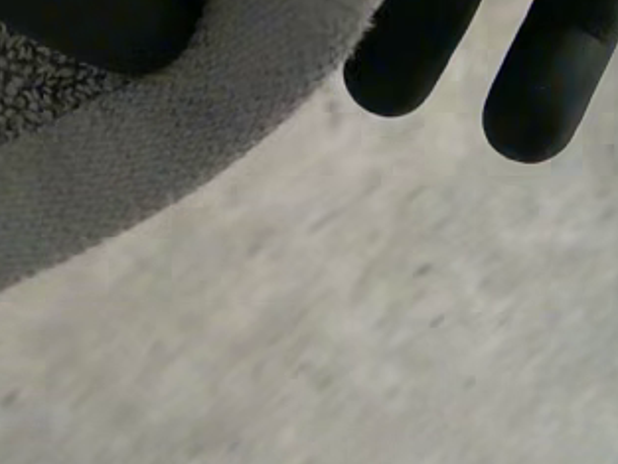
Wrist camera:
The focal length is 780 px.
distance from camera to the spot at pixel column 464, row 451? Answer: 77.1 cm
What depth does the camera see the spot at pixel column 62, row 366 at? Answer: 56.0 cm
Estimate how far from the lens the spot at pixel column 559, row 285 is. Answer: 83.7 cm
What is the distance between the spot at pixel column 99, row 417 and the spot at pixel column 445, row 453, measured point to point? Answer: 34.0 cm
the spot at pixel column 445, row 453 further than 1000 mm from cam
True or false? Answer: false
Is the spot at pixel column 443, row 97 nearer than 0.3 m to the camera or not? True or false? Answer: false
